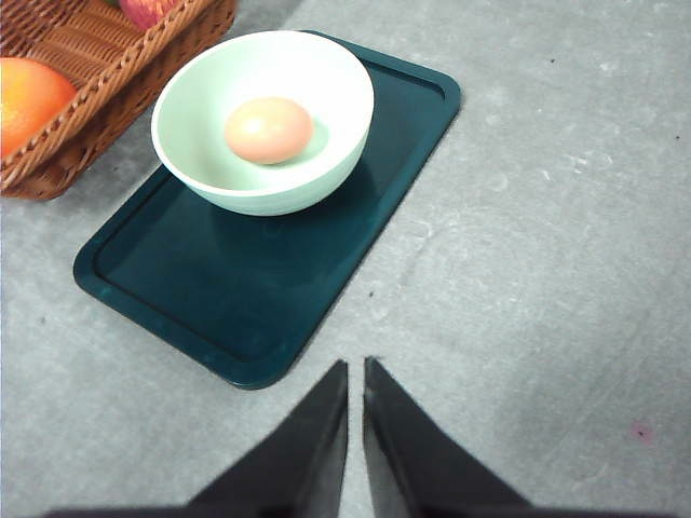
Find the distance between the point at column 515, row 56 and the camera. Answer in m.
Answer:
0.386 m.
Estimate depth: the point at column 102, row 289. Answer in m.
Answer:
0.306 m or so.
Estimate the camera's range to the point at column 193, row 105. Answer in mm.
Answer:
Approximately 315 mm.
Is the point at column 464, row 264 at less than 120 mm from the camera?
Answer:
No.
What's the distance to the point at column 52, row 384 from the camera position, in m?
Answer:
0.286 m.
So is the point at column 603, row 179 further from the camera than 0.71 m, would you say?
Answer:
No.
